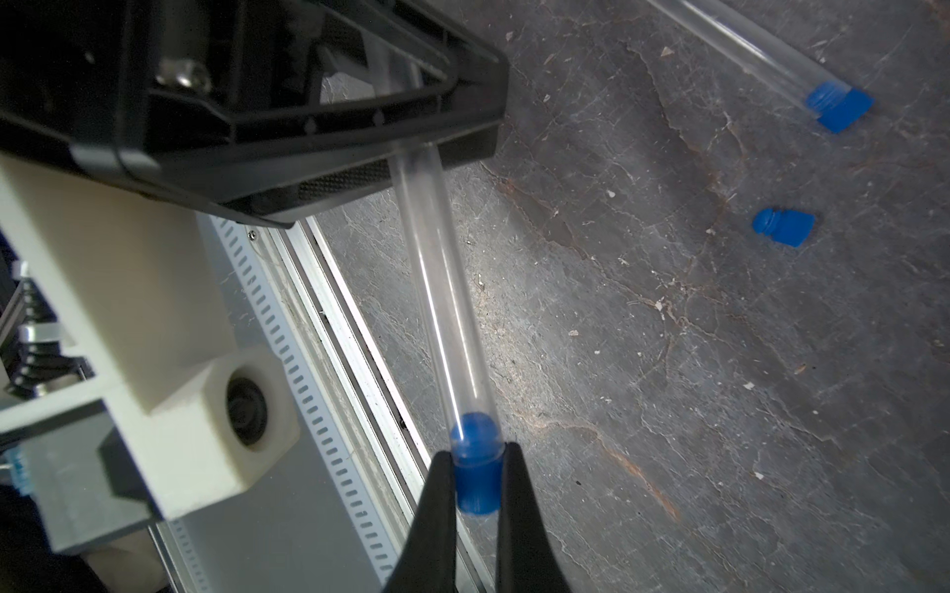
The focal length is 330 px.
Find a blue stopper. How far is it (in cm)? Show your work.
Location: (477, 481)
Edges: (454, 465), (502, 461)
Span in the image = sqrt((502 - 454)**2 + (465 - 461)**2) = 48 px
Physical span ~ 1.3 cm
Distance from the camera = focal length * physical span / span in the image = 330 * 1.3 / 48 = 8.9 cm
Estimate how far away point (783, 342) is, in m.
0.187
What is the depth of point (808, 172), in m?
0.172
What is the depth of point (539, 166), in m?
0.223
